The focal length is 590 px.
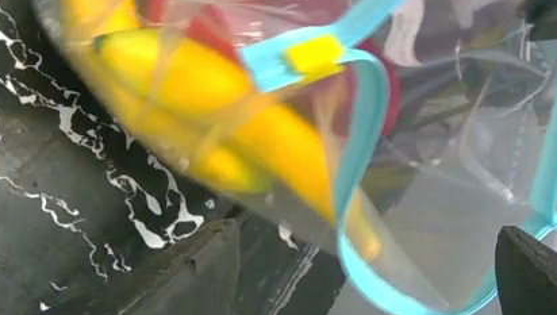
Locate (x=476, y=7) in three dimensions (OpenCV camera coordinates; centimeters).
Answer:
(6.3, -4.8, 17.9)

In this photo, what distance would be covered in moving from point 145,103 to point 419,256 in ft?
0.43

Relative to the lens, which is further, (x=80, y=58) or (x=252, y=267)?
(x=252, y=267)

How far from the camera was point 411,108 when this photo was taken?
0.636 ft

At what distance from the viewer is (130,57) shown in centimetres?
25.2

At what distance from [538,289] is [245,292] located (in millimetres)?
337

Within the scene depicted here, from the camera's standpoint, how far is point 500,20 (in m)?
0.18

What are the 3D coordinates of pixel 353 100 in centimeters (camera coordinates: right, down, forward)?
(2.4, -1.7, 18.0)

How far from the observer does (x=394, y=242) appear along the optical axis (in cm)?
21.6

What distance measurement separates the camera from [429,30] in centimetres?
18.0

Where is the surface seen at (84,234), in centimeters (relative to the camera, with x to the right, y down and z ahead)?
(-10.4, 4.2, 33.9)

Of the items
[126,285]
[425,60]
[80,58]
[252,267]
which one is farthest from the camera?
[252,267]

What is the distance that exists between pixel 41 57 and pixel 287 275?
230 millimetres

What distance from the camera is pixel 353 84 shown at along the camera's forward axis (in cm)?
17.5

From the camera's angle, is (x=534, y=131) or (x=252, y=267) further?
(x=252, y=267)

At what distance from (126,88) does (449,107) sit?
0.14 metres

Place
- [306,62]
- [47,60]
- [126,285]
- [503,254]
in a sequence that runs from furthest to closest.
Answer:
[47,60], [306,62], [503,254], [126,285]

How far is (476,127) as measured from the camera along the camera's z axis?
0.667 feet

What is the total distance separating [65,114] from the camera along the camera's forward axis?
33.1 centimetres

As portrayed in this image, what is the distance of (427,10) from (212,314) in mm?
110

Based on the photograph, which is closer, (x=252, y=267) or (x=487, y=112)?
(x=487, y=112)

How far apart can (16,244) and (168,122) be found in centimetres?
11.8

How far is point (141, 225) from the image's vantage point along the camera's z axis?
1.191ft
